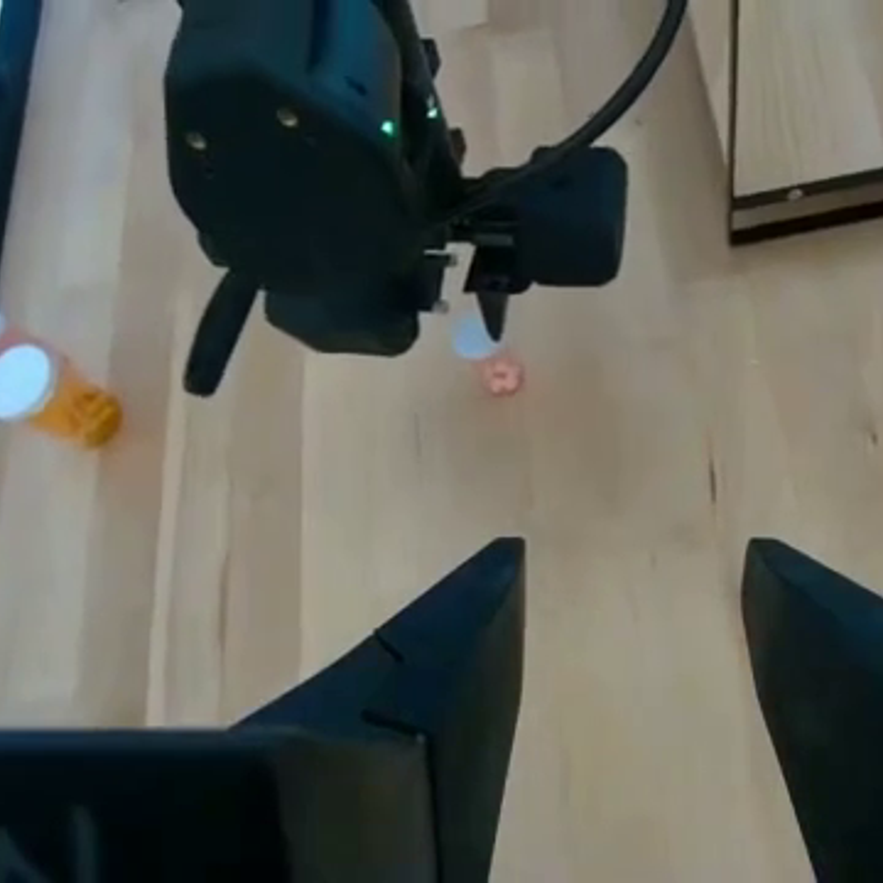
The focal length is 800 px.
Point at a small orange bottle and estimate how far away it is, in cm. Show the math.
Location: (40, 393)
Endpoints: (42, 430), (65, 358)
Size in pixels = sqrt((65 - 42)^2 + (430 - 358)^2) = 76 px
Physical size ≈ 4.5 cm
Depth = focal length * physical size / size in pixels = 800 * 4.5 / 76 = 47.4 cm
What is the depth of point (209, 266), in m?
0.55
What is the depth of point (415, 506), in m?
0.46
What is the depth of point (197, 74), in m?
0.19
